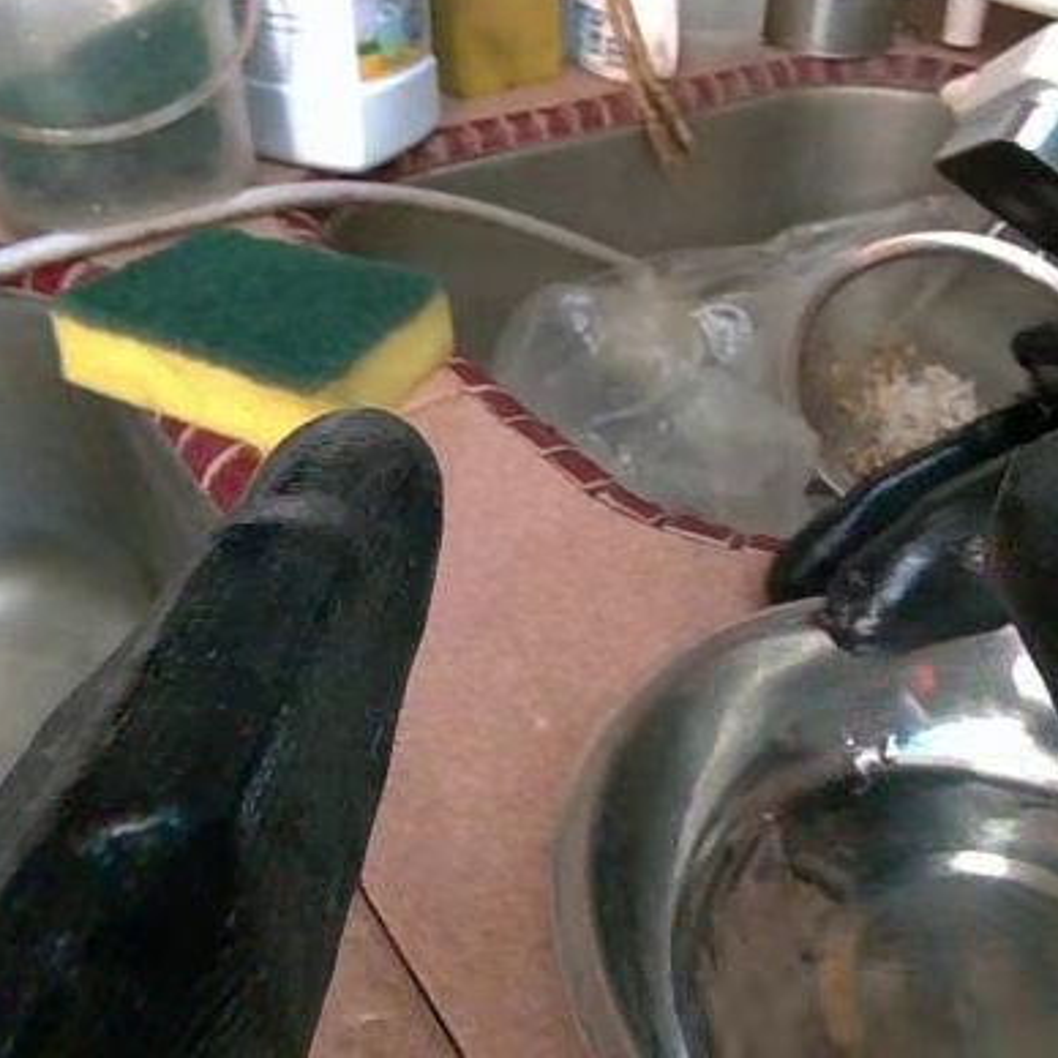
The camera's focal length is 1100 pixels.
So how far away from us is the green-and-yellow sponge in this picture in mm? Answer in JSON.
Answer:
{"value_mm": 304}
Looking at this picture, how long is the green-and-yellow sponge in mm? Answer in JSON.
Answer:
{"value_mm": 106}
